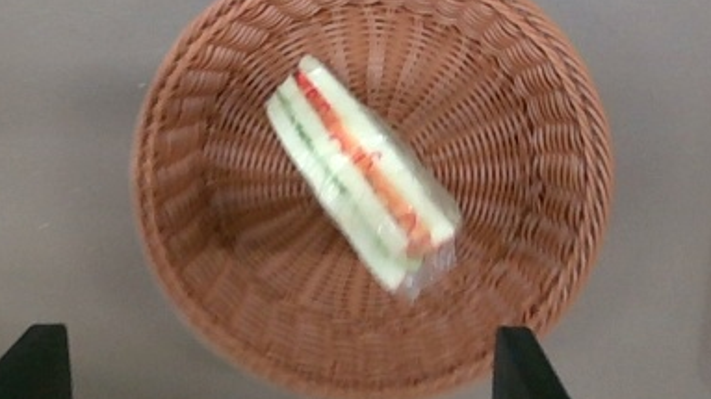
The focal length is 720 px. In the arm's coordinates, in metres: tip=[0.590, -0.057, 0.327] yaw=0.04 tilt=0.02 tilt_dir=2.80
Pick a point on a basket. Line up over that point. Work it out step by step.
Basket: pixel (205, 69)
Spot straight below the gripper: (326, 127)
Offset right in the picture ≈ -0.075 m
Offset up in the picture ≈ 0.031 m
Picture right, in the arm's axes = (cos(yaw), sin(yaw)) = (cos(0.04), sin(0.04)) = (0.999, 0.040)
Picture up, in the arm's axes = (-sin(yaw), cos(yaw)) = (-0.040, 0.999)
Move = offset right × picture right + offset up × picture up = -0.075 × (0.999, 0.040) + 0.031 × (-0.040, 0.999) = (-0.076, 0.028) m
Target = tip + move = (0.590, -0.057) + (-0.076, 0.028) = (0.514, -0.029) m
Distance to move = √((-0.076)² + 0.028²) = 0.081 m
Already lined up (within 0.02 m)? 0.081 ≥ 0.02, so no
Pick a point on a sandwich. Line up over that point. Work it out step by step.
Sandwich: pixel (359, 173)
Spot straight below the gripper: (326, 127)
Offset right in the picture ≈ 0.019 m
Offset up in the picture ≈ -0.021 m
Picture right, in the arm's axes = (cos(yaw), sin(yaw)) = (cos(0.04), sin(0.04)) = (0.999, 0.040)
Picture up, in the arm's axes = (-sin(yaw), cos(yaw)) = (-0.040, 0.999)
Move = offset right × picture right + offset up × picture up = 0.019 × (0.999, 0.040) + (-0.021) × (-0.040, 0.999) = (0.020, -0.020) m
Target = tip + move = (0.590, -0.057) + (0.020, -0.020) = (0.610, -0.077) m
Distance to move = √(0.020² + (-0.020)²) = 0.028 m
Already lined up (within 0.02 m)? 0.028 ≥ 0.02, so no
